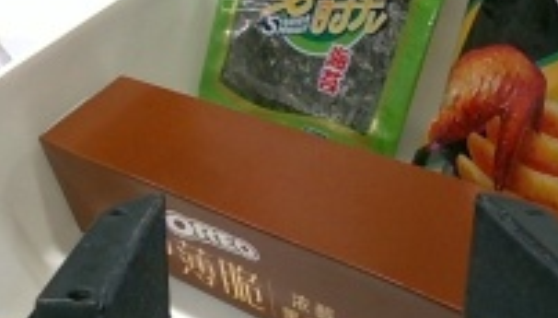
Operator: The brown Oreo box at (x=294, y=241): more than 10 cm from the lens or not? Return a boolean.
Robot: True
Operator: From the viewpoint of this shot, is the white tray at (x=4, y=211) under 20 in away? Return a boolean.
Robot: True
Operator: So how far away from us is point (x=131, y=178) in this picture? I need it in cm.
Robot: 20.3 cm.
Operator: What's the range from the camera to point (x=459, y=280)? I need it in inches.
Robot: 6.3 in.
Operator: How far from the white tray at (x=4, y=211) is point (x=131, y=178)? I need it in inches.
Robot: 2.0 in.
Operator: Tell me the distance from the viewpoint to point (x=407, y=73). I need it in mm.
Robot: 243 mm.
